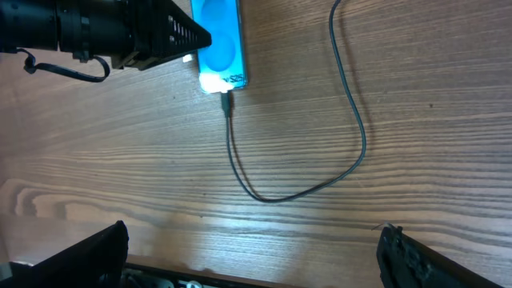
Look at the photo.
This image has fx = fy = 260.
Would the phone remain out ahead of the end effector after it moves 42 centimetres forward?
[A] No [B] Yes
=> A
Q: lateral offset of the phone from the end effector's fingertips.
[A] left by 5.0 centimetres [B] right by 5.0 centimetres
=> A
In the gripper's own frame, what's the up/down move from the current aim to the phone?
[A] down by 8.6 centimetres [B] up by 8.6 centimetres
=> B
